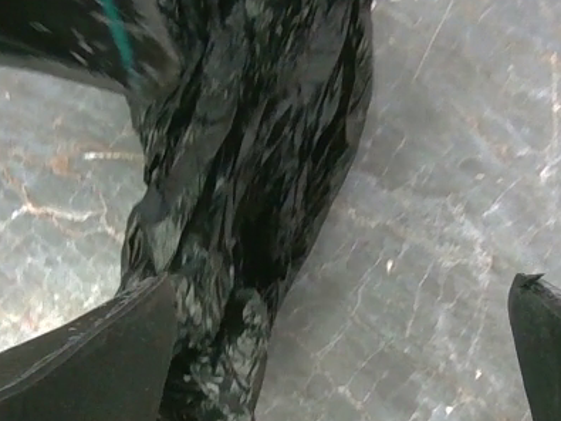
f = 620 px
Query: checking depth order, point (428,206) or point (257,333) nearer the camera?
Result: Going with point (257,333).
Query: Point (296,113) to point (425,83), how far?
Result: The distance is about 0.105m.
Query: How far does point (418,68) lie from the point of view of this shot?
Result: 0.357m or so.
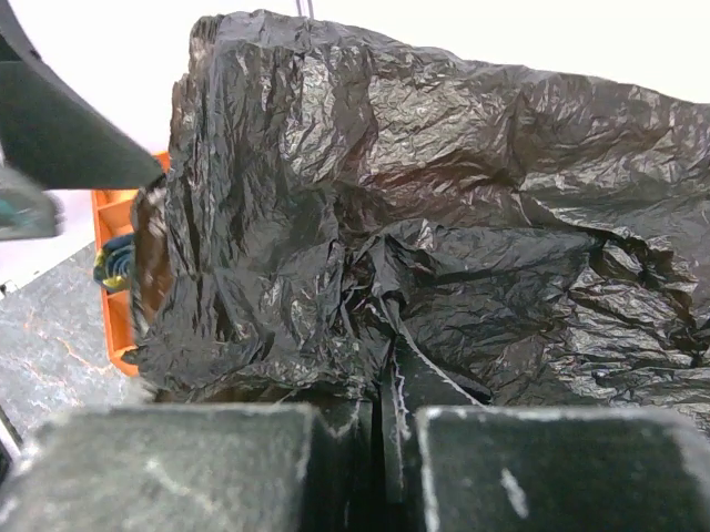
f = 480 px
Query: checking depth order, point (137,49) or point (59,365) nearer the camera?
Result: Going with point (59,365).
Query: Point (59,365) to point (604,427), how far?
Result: The distance is about 0.694m.
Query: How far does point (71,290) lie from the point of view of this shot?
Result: 0.675m or so.
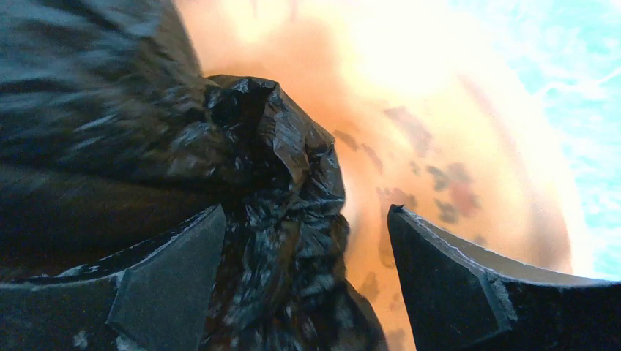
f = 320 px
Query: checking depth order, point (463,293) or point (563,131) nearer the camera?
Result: Going with point (463,293).
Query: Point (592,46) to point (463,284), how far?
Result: The distance is about 0.468m.
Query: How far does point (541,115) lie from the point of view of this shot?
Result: 0.373m or so.
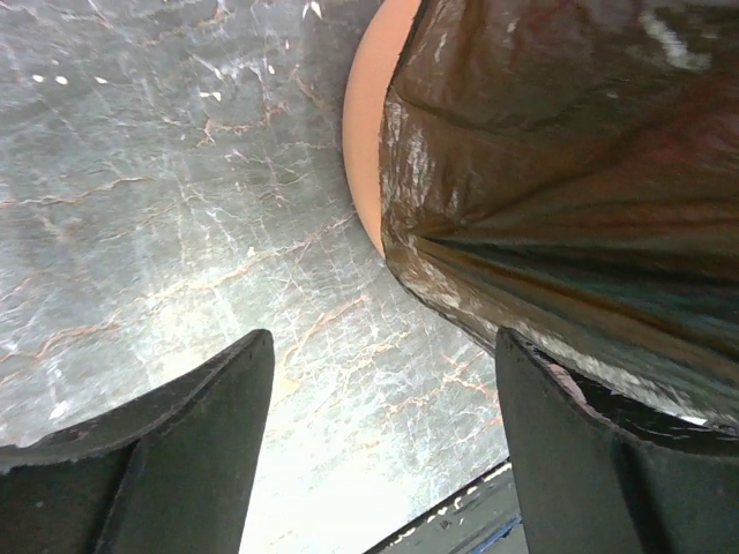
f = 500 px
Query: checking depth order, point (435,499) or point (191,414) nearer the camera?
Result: Going with point (191,414).
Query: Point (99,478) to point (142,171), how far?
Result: The distance is about 0.180m.
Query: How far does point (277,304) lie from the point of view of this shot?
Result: 0.264m or so.
